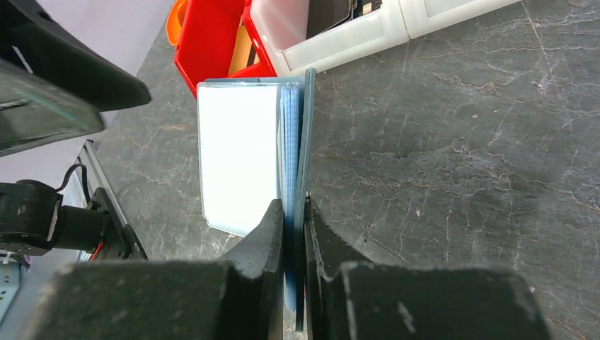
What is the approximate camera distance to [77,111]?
6.10 inches

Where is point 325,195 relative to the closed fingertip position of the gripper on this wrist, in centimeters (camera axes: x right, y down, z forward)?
(2.5, 0.4, 10.9)

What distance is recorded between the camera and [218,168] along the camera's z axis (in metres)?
0.197

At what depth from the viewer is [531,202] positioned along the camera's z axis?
17.3cm

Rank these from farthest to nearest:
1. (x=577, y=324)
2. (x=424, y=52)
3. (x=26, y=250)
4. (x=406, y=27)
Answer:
1. (x=26, y=250)
2. (x=424, y=52)
3. (x=406, y=27)
4. (x=577, y=324)

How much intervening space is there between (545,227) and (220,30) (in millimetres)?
383

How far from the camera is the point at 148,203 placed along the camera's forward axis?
0.436 meters

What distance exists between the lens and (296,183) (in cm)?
11.0

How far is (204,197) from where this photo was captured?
209mm

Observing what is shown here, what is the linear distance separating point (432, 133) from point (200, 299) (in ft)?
0.720

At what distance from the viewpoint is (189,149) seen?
41.2cm

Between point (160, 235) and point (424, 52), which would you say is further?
point (160, 235)

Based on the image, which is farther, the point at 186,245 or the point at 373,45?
the point at 186,245

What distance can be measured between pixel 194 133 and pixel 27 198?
22.4 centimetres

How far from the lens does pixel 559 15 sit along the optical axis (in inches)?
7.58

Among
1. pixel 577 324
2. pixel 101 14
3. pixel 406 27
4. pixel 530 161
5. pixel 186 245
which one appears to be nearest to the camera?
pixel 577 324

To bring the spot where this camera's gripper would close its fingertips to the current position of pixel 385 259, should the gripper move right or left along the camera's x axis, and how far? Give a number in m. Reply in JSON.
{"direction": "right", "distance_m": 0.062}

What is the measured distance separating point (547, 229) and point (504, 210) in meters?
0.022

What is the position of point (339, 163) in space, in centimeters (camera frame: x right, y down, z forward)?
(3.5, -0.7, 26.0)

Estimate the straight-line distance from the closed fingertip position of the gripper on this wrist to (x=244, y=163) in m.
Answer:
0.053

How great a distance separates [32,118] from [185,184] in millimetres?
240

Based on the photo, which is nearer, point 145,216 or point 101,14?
point 145,216

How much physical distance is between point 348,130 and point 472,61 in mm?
104

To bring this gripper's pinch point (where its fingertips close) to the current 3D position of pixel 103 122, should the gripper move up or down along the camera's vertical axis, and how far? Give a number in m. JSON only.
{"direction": "up", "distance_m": 0.043}

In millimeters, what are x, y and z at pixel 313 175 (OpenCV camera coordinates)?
(14, 4, 273)

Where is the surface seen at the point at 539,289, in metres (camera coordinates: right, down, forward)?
(0.128, 0.063, 0.160)

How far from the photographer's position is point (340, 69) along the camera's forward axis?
0.291 m
